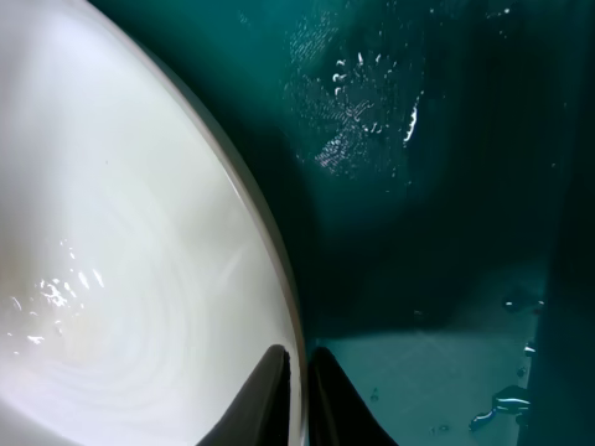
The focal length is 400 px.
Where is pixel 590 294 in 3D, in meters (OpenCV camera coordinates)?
(0.057, 0.014, 0.077)

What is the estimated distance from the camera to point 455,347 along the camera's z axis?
97 millimetres

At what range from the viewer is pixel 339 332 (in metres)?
0.105

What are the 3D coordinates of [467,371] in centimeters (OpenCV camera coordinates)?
(4.2, 3.6, 9.8)

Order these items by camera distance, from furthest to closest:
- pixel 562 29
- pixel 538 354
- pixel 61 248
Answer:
pixel 61 248 → pixel 538 354 → pixel 562 29

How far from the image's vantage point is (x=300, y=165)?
9.2 centimetres

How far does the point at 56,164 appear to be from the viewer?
111mm

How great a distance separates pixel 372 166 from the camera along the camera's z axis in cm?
8.7

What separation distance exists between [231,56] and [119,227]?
58 mm

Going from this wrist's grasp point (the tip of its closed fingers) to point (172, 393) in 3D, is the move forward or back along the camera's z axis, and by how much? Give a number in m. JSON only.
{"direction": "forward", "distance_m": 0.033}

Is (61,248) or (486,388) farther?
(61,248)

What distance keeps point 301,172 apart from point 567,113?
0.174ft

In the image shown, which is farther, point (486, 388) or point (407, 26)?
point (486, 388)

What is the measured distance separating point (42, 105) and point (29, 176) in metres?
0.022

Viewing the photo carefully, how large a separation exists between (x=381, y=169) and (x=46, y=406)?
0.485 feet

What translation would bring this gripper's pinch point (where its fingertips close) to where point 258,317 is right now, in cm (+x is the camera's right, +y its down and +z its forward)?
(-1.0, -0.9, 1.3)

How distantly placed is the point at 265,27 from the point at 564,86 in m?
0.058

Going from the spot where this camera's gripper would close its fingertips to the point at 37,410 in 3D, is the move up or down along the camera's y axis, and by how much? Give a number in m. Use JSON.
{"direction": "down", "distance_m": 0.035}

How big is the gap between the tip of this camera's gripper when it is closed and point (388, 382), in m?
0.028

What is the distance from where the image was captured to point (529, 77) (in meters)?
0.073

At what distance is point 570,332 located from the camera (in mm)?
83

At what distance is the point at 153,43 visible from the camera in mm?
94

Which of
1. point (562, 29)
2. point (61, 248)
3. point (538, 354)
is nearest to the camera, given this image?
point (562, 29)

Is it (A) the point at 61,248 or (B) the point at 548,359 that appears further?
(A) the point at 61,248

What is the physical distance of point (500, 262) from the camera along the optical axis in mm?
87

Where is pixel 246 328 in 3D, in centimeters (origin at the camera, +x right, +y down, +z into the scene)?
(-1.4, 2.9, 11.0)

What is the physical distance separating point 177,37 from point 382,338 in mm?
87
